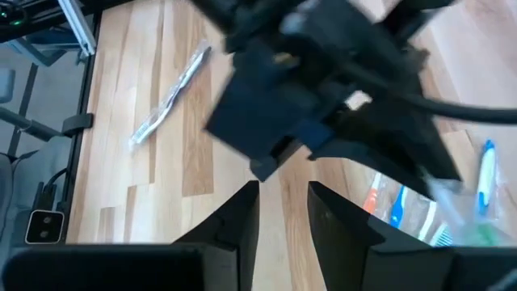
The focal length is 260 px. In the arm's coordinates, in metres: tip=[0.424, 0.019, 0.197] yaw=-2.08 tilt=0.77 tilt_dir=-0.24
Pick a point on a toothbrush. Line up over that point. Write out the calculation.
Toothbrush: at (397, 210)
Where the gripper would land: (314, 227)
Gap right in the image ~ 0.088 m
Gap up in the image ~ 0.015 m
Image right, in the arm's axes = (cos(yaw), sin(yaw)) = (cos(-2.08), sin(-2.08)) = (-0.487, -0.873)
Image up, in the arm's axes = (-sin(yaw), cos(yaw)) = (0.873, -0.487)
Move = gap right * image right + gap up * image up = 0.088 * (-0.487, -0.873) + 0.015 * (0.873, -0.487) = (-0.030, -0.084) m
New position = tip + move = (0.424, 0.019) + (-0.030, -0.084) = (0.394, -0.065) m
Distance to move = sqrt((-0.030)**2 + (-0.084)**2) = 0.089 m
Lined up before the move (within 0.02 m)? 0.089 >= 0.02, so no
